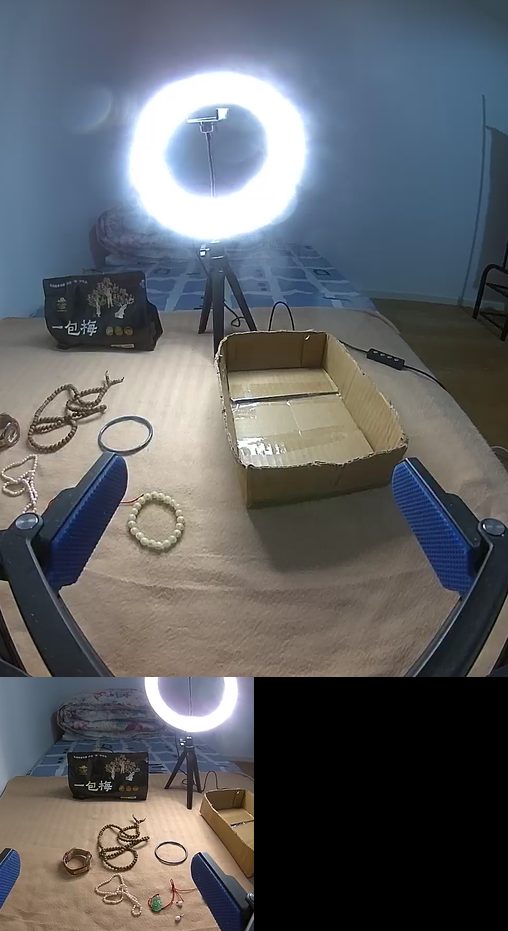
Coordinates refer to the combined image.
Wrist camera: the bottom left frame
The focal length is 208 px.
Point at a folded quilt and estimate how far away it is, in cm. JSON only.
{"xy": [105, 715], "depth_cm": 123.8}
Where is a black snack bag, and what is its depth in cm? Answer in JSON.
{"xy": [107, 776], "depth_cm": 59.4}
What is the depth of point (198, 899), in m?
0.300
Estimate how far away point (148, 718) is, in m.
1.233
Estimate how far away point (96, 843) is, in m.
0.451
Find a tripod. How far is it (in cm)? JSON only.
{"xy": [190, 770], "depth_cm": 55.8}
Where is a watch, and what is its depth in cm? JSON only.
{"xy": [77, 861], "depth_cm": 40.2}
